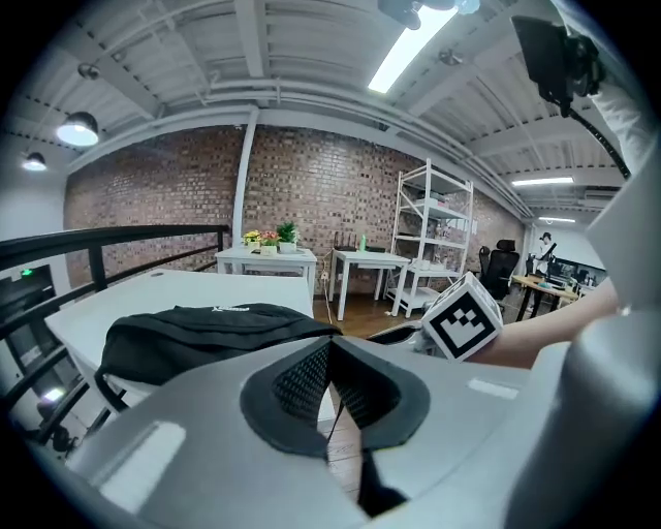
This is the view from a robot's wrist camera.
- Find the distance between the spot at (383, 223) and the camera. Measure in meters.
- About 2.203 meters
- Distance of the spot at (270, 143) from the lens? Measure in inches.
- About 64.7 inches
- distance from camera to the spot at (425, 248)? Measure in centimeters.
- About 246.0 centimeters
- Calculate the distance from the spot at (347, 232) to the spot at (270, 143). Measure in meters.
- About 1.588 meters
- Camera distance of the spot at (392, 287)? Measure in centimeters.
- About 238.2 centimeters
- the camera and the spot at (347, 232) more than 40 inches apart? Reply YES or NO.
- YES
